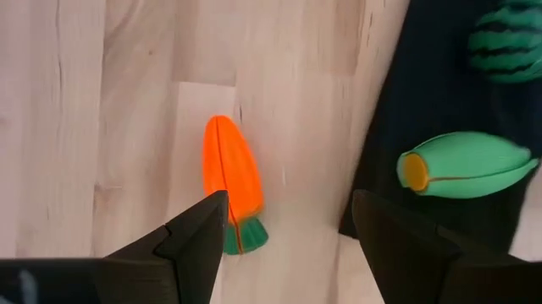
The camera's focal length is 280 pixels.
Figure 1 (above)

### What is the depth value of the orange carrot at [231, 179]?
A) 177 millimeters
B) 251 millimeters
A)

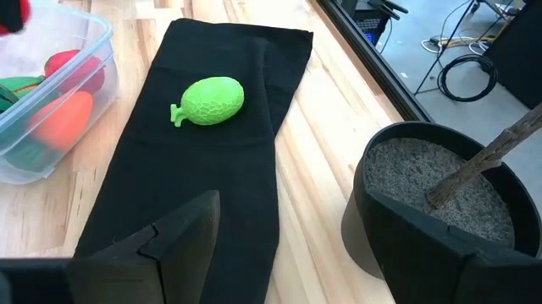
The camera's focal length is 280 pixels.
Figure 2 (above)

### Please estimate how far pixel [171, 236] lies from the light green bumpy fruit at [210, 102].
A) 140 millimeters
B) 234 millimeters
B)

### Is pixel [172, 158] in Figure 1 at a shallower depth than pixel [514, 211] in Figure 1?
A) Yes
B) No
A)

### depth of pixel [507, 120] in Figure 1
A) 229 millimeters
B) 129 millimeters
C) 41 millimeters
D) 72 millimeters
A)

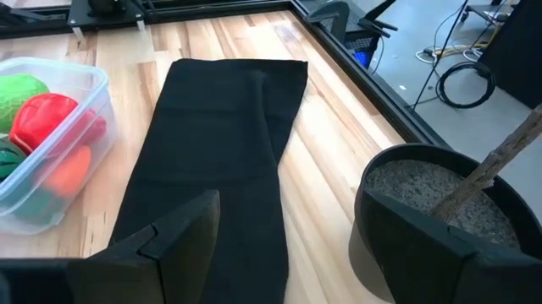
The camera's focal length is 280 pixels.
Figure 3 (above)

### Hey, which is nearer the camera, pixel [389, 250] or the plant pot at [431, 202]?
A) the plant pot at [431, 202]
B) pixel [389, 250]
B)

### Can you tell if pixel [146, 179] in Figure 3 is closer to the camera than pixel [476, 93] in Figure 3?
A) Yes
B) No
A)

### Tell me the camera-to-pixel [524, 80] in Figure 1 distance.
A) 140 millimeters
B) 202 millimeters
B)

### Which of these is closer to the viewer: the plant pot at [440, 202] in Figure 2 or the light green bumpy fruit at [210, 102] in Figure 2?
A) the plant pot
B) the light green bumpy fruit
A)

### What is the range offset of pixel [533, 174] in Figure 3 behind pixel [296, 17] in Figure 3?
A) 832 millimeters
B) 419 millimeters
A)

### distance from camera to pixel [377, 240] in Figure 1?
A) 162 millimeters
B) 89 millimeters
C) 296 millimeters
B)

